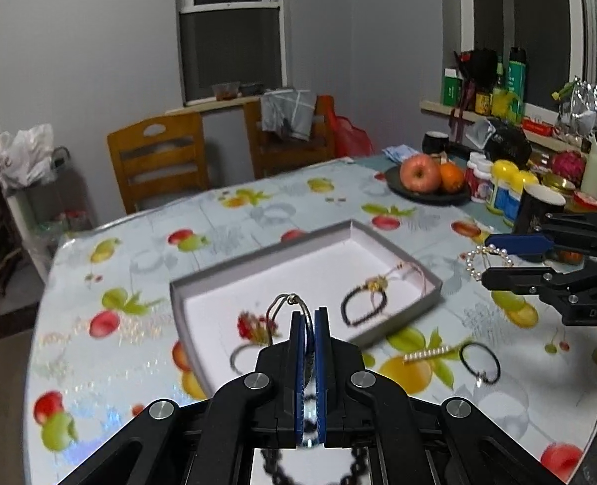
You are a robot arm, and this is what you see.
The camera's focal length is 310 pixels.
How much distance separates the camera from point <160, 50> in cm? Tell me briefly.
I'd say 103.7 cm.

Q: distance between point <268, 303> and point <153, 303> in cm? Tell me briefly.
My estimate is 16.7 cm.

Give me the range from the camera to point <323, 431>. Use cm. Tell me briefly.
Looks like 6.6 cm.

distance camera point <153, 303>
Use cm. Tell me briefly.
Estimated at 39.5 cm.

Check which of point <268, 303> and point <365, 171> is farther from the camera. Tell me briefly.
Point <365, 171>.

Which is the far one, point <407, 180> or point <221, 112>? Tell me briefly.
I think point <221, 112>.

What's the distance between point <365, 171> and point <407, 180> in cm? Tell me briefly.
roughly 19.0 cm

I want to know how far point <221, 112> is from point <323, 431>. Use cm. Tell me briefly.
~145.3 cm

